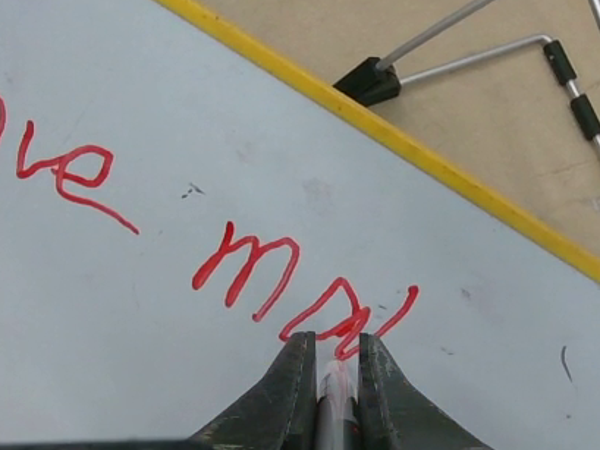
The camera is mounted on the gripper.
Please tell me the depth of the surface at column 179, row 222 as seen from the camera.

approx. 19.3 cm

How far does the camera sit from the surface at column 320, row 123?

approx. 17.8 cm

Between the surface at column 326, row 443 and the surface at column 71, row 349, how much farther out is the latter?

approx. 11.3 cm

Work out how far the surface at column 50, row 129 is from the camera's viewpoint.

approx. 19.2 cm

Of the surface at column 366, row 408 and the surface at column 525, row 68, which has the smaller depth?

the surface at column 366, row 408

